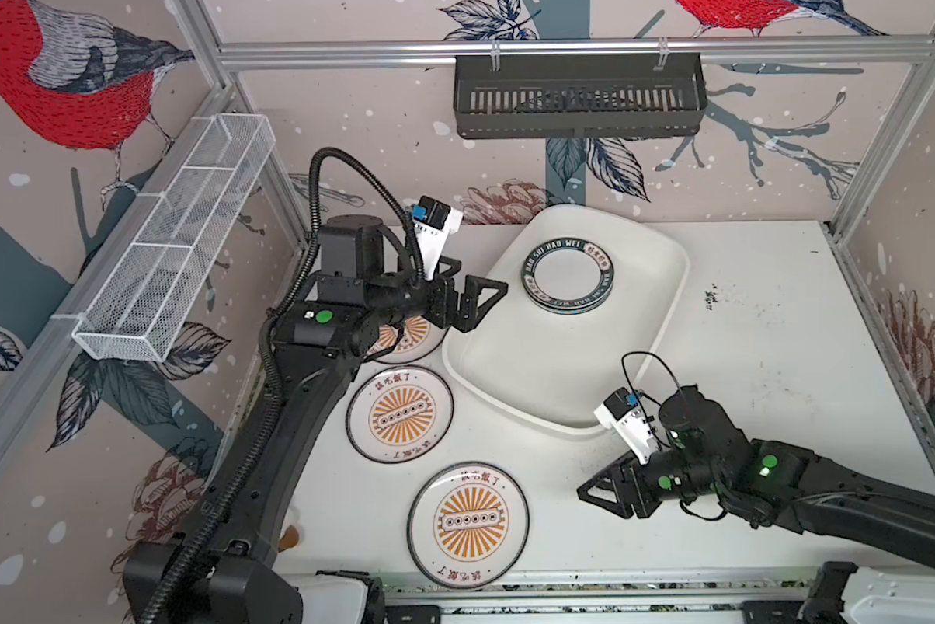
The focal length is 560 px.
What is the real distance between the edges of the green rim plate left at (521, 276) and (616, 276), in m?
0.19
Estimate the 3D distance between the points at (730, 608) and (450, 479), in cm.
43.7
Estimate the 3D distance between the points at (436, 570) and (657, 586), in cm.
31.7
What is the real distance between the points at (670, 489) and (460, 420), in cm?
40.9
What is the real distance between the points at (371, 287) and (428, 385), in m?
0.41
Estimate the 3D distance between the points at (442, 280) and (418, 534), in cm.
41.9
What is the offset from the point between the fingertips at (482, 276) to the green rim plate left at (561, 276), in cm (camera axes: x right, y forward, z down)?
11.9, 36.6, -0.2
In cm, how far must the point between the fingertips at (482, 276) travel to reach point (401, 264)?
10.9
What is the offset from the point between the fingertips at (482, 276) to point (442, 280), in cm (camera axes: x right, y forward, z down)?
-3.5, -10.5, 0.5
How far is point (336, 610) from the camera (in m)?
0.59
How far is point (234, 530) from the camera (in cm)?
41.1
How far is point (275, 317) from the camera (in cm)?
56.2
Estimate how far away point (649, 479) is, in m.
0.68
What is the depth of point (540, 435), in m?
0.93
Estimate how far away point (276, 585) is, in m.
0.42
